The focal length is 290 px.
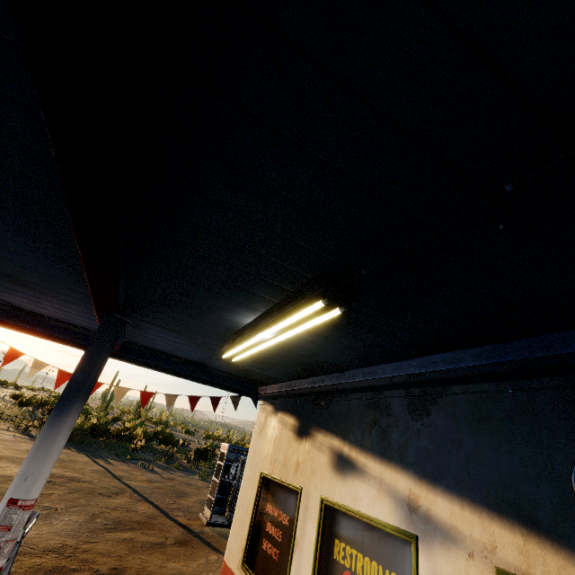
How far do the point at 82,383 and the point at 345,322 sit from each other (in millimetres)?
3120

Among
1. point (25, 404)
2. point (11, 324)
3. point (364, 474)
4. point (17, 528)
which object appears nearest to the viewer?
point (17, 528)

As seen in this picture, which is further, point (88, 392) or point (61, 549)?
point (61, 549)

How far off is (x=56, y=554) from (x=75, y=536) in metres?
1.23

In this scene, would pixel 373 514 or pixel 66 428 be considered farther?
pixel 373 514

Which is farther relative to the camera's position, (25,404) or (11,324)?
(25,404)

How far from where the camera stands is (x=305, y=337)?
369 cm

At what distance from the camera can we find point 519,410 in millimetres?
2580

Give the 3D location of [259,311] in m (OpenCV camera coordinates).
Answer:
(-0.32, 0.27, 3.26)

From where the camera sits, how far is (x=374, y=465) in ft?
12.2

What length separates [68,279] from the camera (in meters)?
3.59

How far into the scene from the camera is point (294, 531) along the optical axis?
4512mm

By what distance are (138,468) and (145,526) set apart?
10.6 meters

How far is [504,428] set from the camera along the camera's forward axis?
263 centimetres

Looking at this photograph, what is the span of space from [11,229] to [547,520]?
5.17m

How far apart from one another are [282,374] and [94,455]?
1986 centimetres

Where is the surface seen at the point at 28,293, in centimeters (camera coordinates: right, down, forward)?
(-399, 9, 443)

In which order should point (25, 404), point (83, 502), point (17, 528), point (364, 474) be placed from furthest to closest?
point (25, 404) → point (83, 502) → point (364, 474) → point (17, 528)

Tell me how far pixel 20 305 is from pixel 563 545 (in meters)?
7.57

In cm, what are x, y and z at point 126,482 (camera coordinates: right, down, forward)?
(-794, 957, 1415)

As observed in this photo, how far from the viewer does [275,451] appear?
19.7 feet

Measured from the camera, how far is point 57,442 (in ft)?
10.2

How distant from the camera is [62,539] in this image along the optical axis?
7.15 metres
